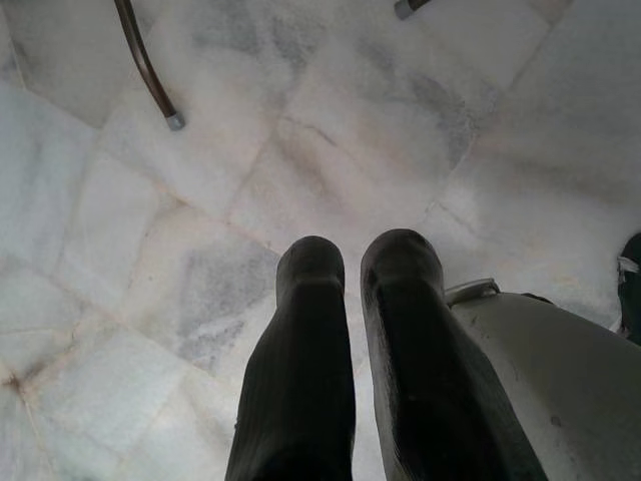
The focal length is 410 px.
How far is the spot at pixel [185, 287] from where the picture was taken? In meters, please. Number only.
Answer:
0.660
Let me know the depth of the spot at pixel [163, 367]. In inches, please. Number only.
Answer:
26.8
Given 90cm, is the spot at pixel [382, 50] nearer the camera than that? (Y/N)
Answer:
Y
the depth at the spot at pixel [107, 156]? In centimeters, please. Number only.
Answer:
66.9
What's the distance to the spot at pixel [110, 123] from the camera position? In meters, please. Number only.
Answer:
0.666
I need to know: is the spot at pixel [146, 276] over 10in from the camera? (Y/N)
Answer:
Y
